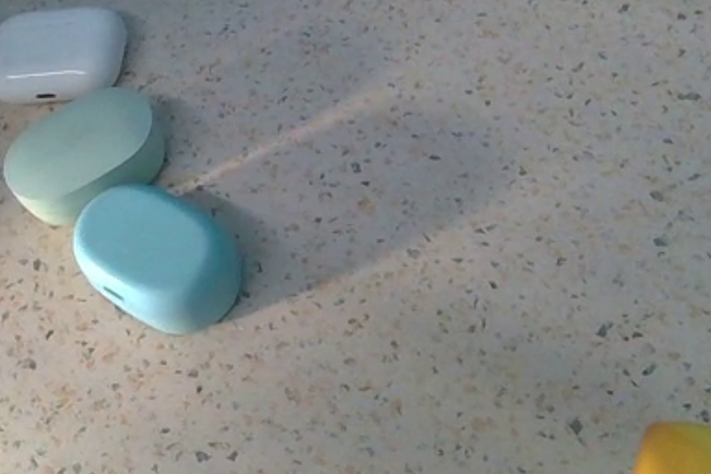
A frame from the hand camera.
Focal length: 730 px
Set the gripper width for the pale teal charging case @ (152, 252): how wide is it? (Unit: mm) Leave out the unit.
40
